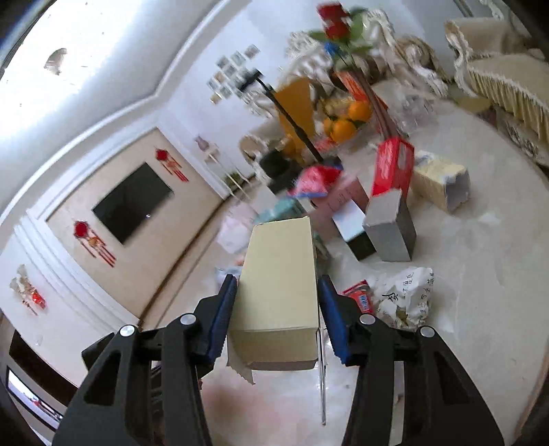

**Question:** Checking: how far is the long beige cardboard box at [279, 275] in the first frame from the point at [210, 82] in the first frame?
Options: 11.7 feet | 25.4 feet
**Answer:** 11.7 feet

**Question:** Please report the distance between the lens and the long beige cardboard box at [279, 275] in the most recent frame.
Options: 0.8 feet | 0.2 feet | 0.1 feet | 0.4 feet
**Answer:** 0.4 feet

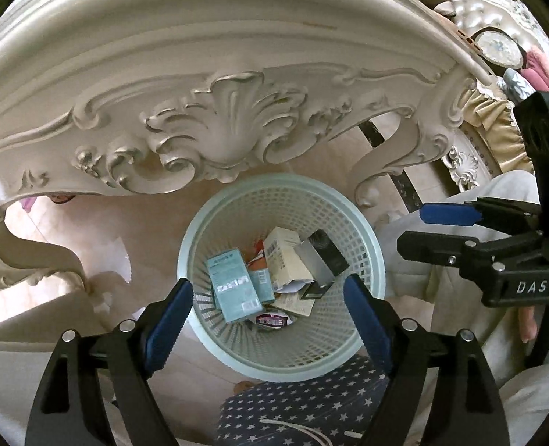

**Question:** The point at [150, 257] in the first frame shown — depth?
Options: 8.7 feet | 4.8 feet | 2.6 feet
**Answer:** 8.7 feet

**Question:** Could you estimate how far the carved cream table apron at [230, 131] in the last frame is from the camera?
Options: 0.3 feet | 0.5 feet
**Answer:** 0.5 feet

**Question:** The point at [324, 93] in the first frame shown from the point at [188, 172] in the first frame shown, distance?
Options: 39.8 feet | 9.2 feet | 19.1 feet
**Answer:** 9.2 feet

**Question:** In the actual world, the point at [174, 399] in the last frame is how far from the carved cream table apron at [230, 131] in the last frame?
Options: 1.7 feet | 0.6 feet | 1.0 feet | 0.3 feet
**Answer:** 1.7 feet

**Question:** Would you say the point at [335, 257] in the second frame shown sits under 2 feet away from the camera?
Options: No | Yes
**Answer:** Yes

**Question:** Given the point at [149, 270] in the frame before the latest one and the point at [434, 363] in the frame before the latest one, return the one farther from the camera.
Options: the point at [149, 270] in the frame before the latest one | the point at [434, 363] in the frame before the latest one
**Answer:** the point at [149, 270] in the frame before the latest one

